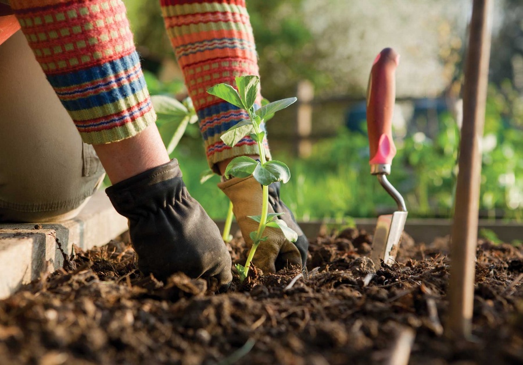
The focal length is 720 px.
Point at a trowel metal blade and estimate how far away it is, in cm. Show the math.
Pixel: (387, 237)
Endpoints: (376, 268), (396, 212)
Span in pixels = sqrt((396 - 376)^2 + (268 - 212)^2) = 59 px
Physical span: about 7.6 cm
Depth = focal length * physical span / span in pixels = 720 * 7.6 / 59 = 92.7 cm
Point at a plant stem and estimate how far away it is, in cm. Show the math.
Pixel: (263, 204)
Endpoints: (246, 277), (251, 114)
Span in pixels = sqrt((251 - 246)^2 + (277 - 114)^2) = 163 px
Physical span: about 18.3 cm
Depth = focal length * physical span / span in pixels = 720 * 18.3 / 163 = 80.8 cm
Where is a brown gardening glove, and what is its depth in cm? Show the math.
Pixel: (170, 226)
Endpoints: (128, 179), (224, 287)
Span in pixels = sqrt((224 - 128)^2 + (287 - 179)^2) = 144 px
Physical span: about 15.3 cm
Depth = focal length * physical span / span in pixels = 720 * 15.3 / 144 = 76.5 cm
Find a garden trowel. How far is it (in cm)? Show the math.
Pixel: (384, 151)
Endpoints: (380, 52), (387, 263)
Span in pixels = sqrt((387 - 380)^2 + (263 - 52)^2) = 211 px
Physical span: about 26.8 cm
Depth = focal length * physical span / span in pixels = 720 * 26.8 / 211 = 91.5 cm
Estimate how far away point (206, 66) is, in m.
0.932
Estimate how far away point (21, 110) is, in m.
0.897
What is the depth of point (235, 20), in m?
0.945
